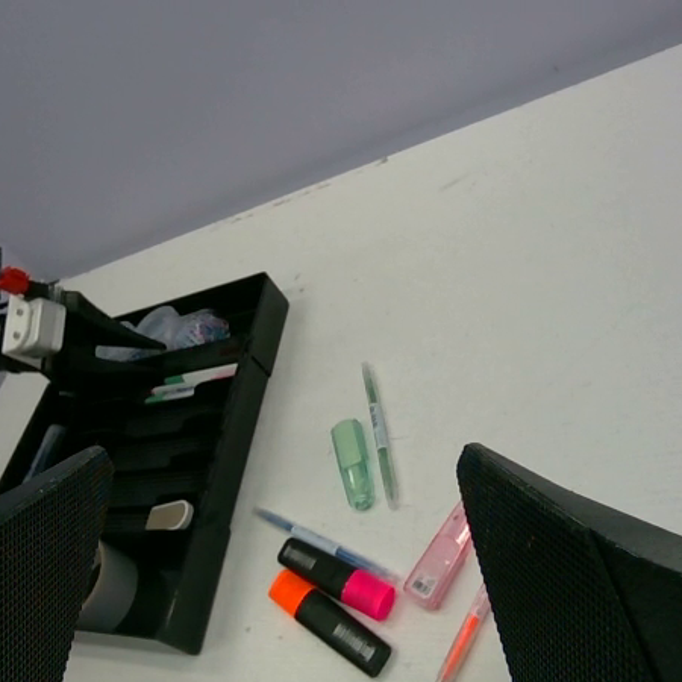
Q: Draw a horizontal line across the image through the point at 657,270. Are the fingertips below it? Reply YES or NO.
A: YES
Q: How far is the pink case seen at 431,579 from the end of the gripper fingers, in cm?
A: Approximately 29.7 centimeters
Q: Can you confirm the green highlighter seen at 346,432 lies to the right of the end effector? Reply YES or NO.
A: YES
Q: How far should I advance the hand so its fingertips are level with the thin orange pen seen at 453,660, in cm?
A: Approximately 1.8 centimeters
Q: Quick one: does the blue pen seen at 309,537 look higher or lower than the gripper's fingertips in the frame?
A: Lower
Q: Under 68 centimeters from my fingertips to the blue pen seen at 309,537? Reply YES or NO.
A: YES
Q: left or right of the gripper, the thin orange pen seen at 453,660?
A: Right
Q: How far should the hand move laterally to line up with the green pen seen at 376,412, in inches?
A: Right 3.0 inches
